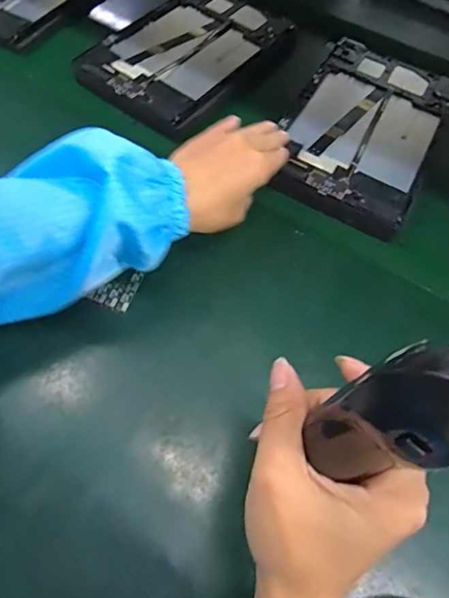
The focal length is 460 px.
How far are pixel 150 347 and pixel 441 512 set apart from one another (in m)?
0.237

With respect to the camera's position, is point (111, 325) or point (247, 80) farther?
point (247, 80)

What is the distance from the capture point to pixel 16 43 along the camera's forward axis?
1.594 ft

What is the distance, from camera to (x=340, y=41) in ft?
1.711

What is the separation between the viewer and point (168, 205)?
0.324m

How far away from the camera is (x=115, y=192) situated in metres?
0.282

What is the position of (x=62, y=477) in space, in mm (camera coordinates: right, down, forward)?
(-115, 123, 341)

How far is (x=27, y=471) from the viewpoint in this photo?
34.0 centimetres

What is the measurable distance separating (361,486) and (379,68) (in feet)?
1.562

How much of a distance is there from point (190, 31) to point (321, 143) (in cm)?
22.3

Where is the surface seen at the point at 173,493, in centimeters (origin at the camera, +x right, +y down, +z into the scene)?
(-3.6, 13.1, 33.9)

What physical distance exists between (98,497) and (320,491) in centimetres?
18.5

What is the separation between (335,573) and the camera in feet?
0.718

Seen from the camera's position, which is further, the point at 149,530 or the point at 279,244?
the point at 279,244

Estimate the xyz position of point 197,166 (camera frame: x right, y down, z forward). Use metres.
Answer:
(-0.021, -0.101, 0.336)

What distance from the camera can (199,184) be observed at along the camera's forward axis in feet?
1.104

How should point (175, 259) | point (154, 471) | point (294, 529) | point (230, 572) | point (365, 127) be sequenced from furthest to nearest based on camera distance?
point (365, 127)
point (175, 259)
point (154, 471)
point (230, 572)
point (294, 529)

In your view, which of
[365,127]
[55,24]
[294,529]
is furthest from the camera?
[55,24]

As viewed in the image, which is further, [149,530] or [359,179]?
[359,179]

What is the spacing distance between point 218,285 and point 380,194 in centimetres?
17.5

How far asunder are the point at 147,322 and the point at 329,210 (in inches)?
7.89

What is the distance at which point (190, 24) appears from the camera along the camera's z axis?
0.522 metres

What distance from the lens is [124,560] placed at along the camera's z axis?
0.323 meters
